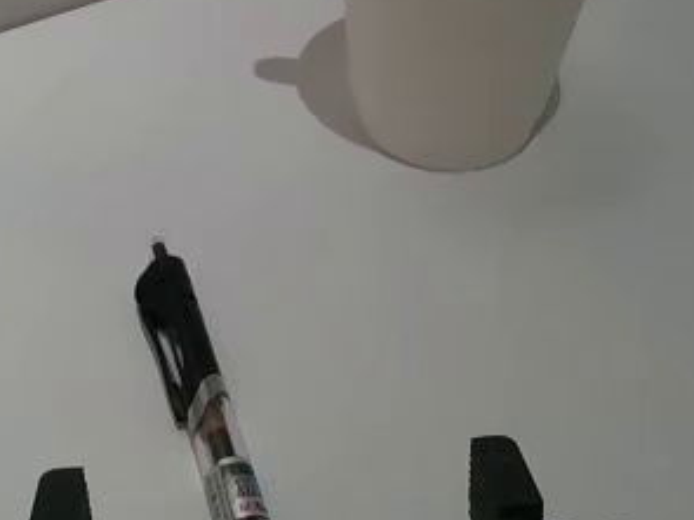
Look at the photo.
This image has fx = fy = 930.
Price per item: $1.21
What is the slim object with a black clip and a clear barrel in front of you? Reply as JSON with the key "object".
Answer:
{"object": "pen"}
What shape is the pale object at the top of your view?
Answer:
It is round and narrows slightly toward its base.
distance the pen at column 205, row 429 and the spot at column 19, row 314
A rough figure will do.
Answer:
About 7 centimeters
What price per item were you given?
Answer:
The price per item is $1.21.
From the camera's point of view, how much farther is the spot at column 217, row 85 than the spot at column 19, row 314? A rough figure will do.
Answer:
About 8 centimeters
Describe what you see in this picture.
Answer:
A pen with a black top and a pale cup sit on a white surface, with two dark gripper tips showing at the bottom edge.
